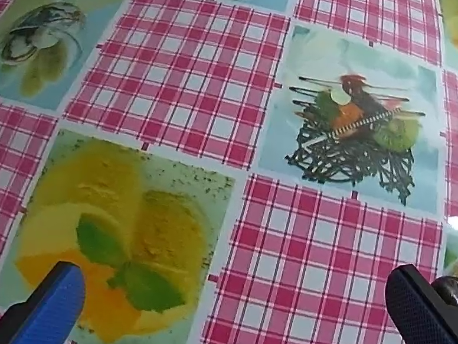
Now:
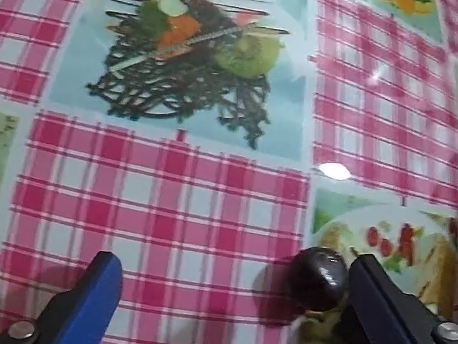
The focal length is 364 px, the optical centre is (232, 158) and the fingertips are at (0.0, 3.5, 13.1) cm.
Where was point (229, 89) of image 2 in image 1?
[386, 161]
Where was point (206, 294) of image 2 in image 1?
[369, 309]
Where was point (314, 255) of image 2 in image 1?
[444, 282]
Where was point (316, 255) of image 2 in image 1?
[445, 282]
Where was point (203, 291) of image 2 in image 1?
[367, 307]
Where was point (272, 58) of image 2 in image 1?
[414, 136]
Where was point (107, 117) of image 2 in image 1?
[302, 181]
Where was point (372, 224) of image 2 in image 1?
out of view
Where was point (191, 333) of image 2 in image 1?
[355, 338]
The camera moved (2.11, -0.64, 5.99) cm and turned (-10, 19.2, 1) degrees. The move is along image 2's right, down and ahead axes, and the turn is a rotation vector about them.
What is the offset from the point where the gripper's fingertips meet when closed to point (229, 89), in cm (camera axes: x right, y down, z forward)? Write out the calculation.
In image 1: (386, 161)
Lens distortion: too large to triangulate
Estimated depth ≈ 15.9 cm
Right of the camera = (x − centre x) × depth / focal length = (229 − 232) × 15.9 / 364 = -0.1 cm
Down from the camera = (y − centre y) × depth / focal length = (89 − 158) × 15.9 / 364 = -3.0 cm
From the fingertips = (right, down, depth) − fingertips = (-0.1, -3.0, 15.9) − (0.0, 3.5, 13.1) = (-0.1, -6.5, 2.8) cm
Between the fingers? no
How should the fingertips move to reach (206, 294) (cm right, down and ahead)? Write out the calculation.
In image 1: (369, 309)
Lens distortion: too large to triangulate
Estimated depth ≈ 13.3 cm
Right of the camera ≈ -1.0 cm
Down from the camera ≈ 5.2 cm
From the fingertips = (right, down, depth) − fingertips = (-1.0, 5.2, 13.3) − (0.0, 3.5, 13.1) = (-1.0, 1.7, 0.2) cm
Between the fingers? maybe
